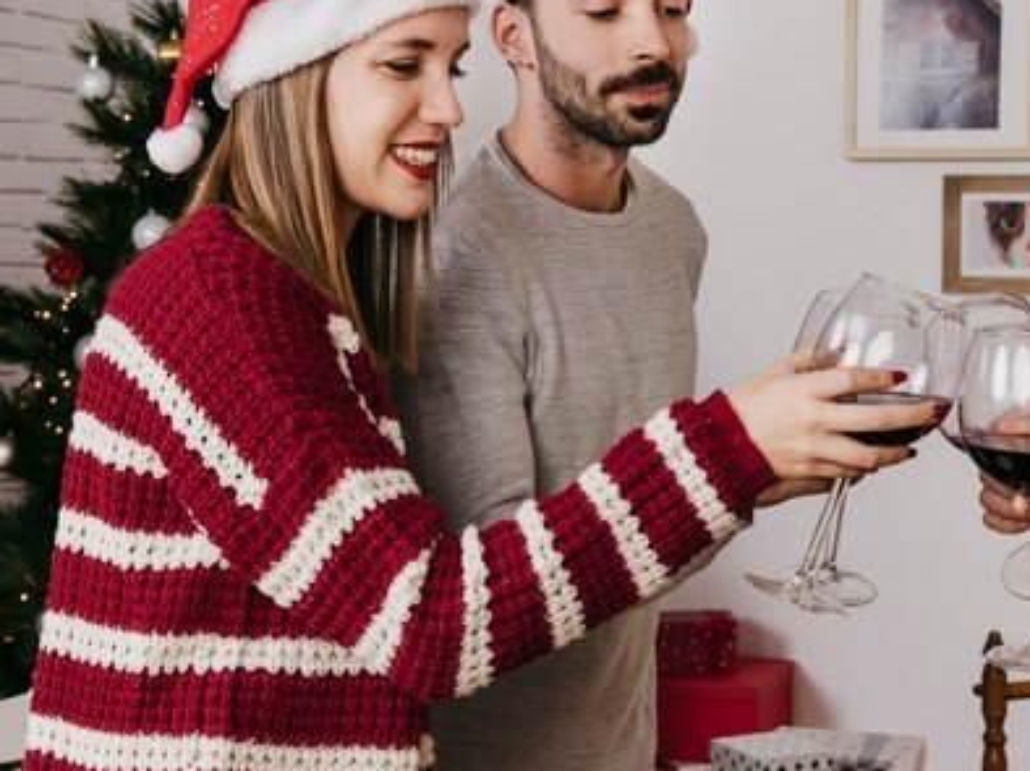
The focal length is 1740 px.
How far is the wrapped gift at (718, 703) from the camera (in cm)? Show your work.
Edge pixels: (657, 725), (793, 694)
True span ≈ 25.5 cm
Span in the image = √((793 - 657)² + (725 - 694)²) = 139 px
Distance = focal length · true span / span in the image = 1740 · 25.5 / 139 = 319.2 cm
